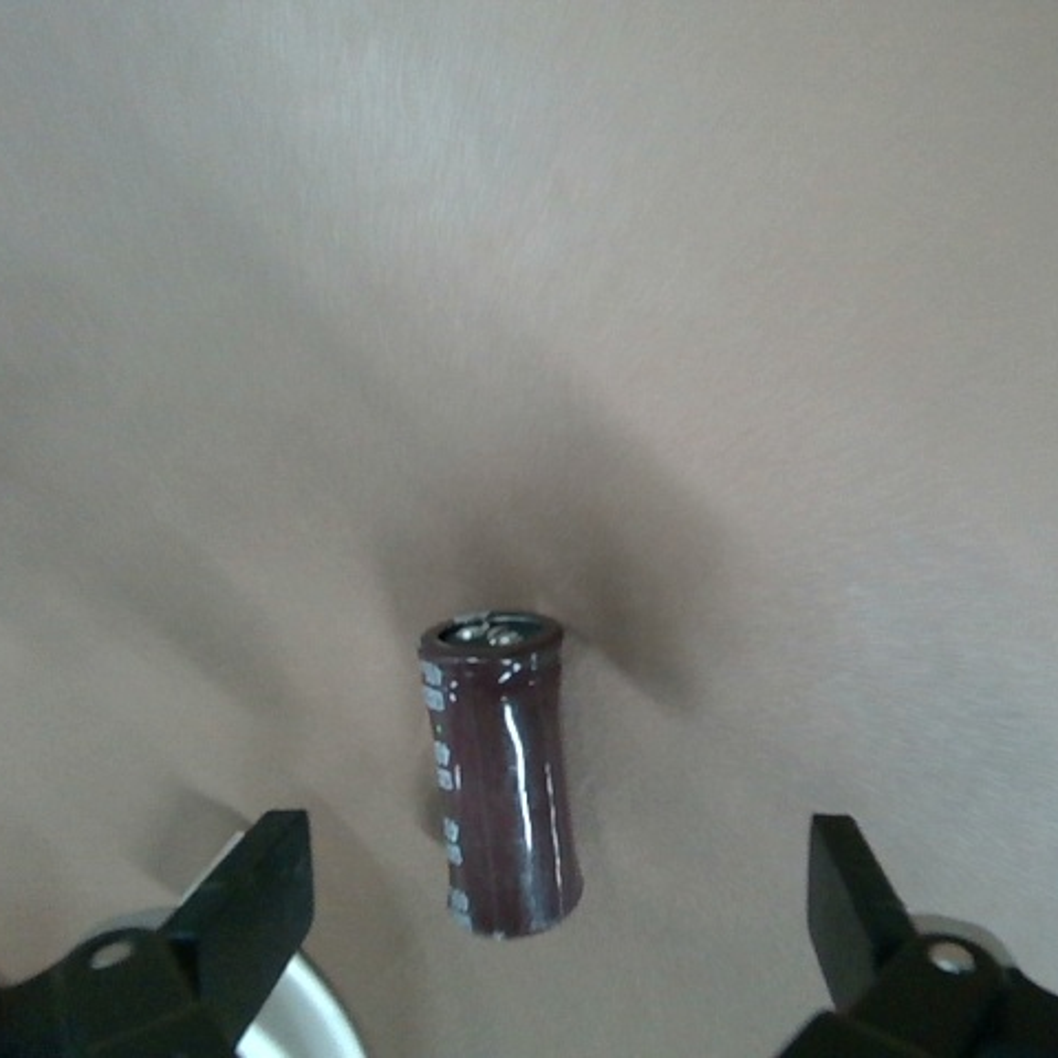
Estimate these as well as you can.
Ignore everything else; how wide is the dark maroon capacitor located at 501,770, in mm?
25 millimetres, roughly.
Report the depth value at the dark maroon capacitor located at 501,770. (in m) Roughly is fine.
0.16 metres, roughly.
